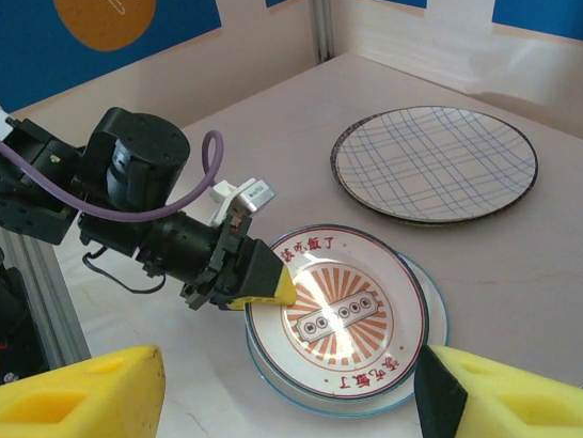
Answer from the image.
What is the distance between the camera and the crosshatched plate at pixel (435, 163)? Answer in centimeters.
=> 57.7 cm or so.
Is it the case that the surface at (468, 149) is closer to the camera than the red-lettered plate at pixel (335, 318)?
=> No
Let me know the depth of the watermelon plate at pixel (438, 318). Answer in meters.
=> Its depth is about 0.418 m.
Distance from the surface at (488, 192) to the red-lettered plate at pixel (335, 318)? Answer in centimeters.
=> Roughly 26.3 cm in a straight line.
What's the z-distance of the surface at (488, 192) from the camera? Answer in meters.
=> The camera is 0.520 m from the surface at (488, 192).
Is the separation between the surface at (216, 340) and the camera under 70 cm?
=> Yes
